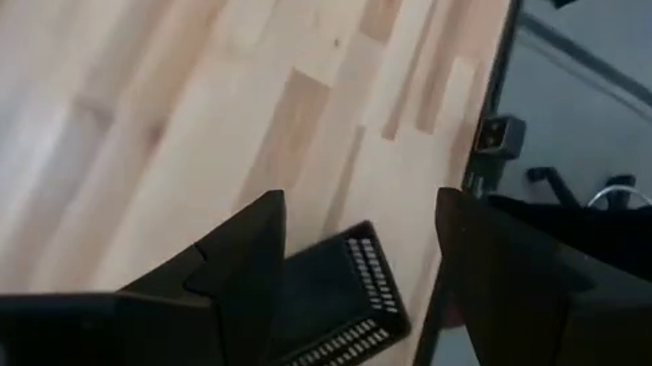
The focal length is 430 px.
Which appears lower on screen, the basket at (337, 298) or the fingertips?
The basket at (337, 298).
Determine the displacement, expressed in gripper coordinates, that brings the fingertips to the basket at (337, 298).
Right by 0.5cm, down by 24.6cm and forward by 25.3cm.
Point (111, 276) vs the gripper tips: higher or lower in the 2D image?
Lower.
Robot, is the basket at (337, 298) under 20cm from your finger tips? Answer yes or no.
No.
